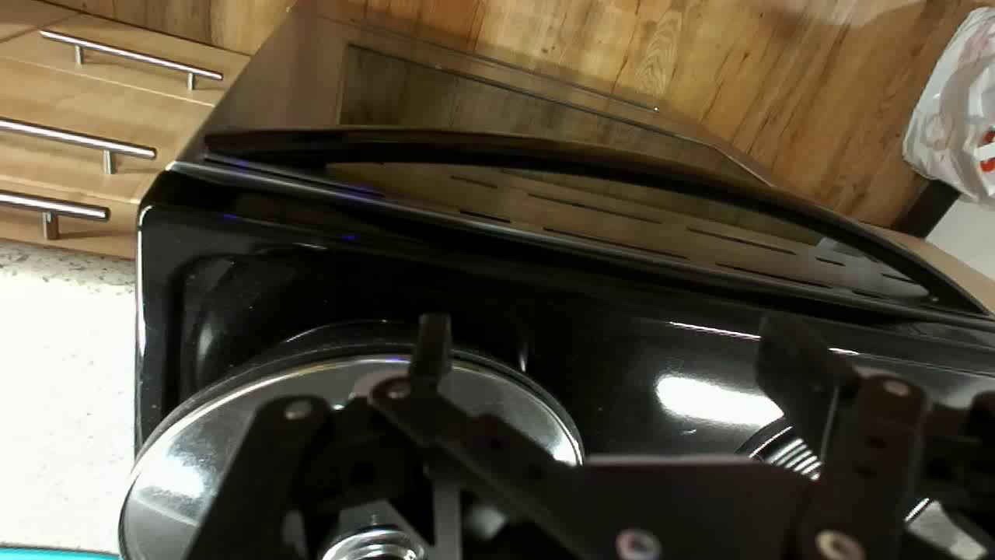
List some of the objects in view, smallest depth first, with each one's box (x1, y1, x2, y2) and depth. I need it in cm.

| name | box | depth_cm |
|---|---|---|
| black stove | [136, 2, 995, 455] | 36.4 |
| white plastic bag | [902, 8, 995, 208] | 144.1 |

